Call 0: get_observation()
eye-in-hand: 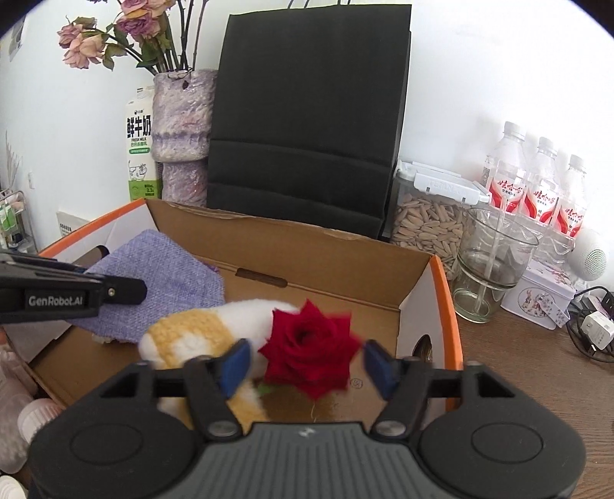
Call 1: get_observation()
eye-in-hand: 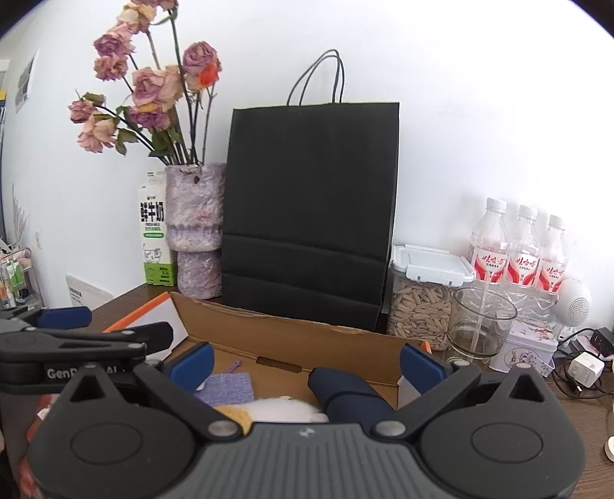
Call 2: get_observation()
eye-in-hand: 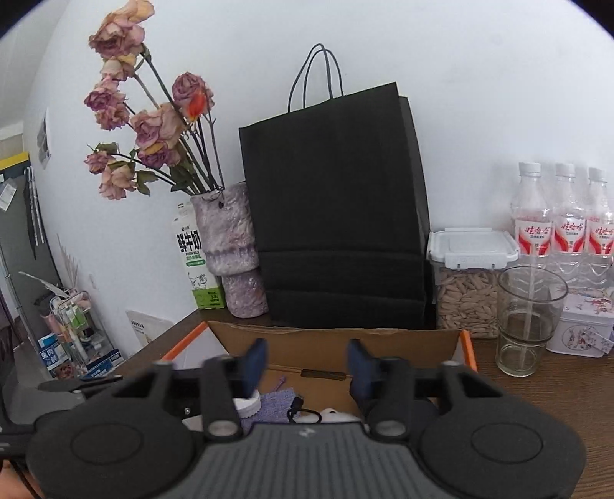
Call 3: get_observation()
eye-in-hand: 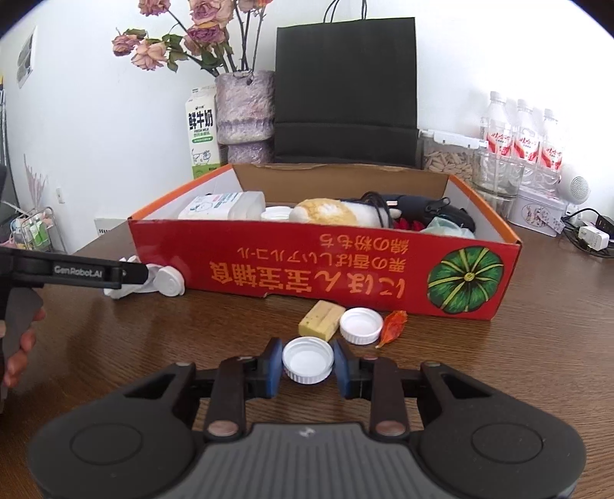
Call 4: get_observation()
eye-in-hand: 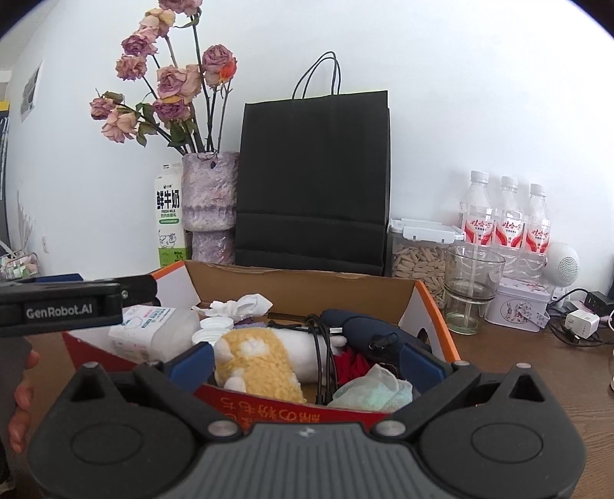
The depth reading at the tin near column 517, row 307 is 14 inches.
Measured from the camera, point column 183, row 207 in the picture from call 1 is 17 inches away.
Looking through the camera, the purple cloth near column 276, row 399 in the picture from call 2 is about 12 inches away.
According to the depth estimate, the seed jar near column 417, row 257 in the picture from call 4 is 16 inches from the camera.
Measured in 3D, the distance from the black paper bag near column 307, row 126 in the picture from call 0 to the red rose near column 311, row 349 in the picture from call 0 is 11 inches.
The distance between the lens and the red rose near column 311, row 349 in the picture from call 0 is 5 inches.
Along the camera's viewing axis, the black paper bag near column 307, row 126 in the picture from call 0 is 12 inches out.
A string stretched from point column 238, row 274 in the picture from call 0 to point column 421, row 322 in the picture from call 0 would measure 8 inches.
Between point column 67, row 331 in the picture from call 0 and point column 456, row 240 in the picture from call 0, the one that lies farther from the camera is point column 456, row 240 in the picture from call 0.
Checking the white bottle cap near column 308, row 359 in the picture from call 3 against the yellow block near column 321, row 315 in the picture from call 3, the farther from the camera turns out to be the yellow block.
